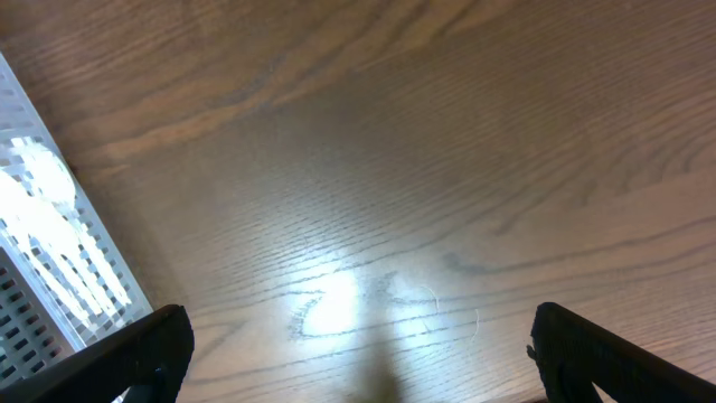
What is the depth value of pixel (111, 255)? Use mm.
The depth is 342 millimetres.
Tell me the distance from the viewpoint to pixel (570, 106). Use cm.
Looks like 29.7 centimetres.
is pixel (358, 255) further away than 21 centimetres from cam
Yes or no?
Yes.
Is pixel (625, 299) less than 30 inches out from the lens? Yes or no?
Yes.
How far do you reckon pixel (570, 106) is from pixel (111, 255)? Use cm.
Roughly 43.1 centimetres in a straight line.
